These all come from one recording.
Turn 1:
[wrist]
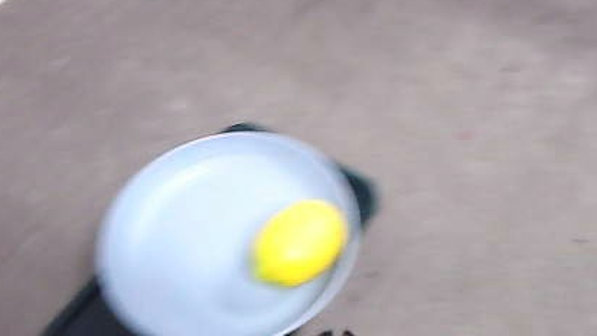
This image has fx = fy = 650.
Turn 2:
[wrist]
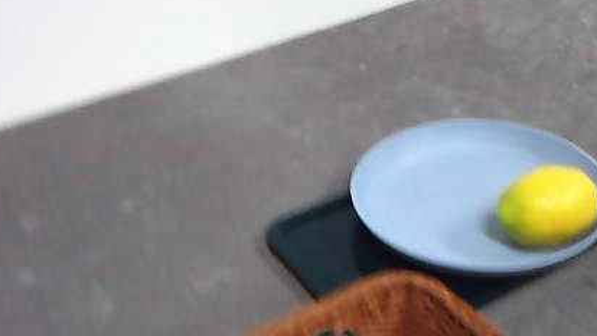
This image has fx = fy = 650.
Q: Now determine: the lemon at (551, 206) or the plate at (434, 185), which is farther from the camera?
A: The plate.
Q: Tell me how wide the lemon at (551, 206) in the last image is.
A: Approx. 2.9 inches.
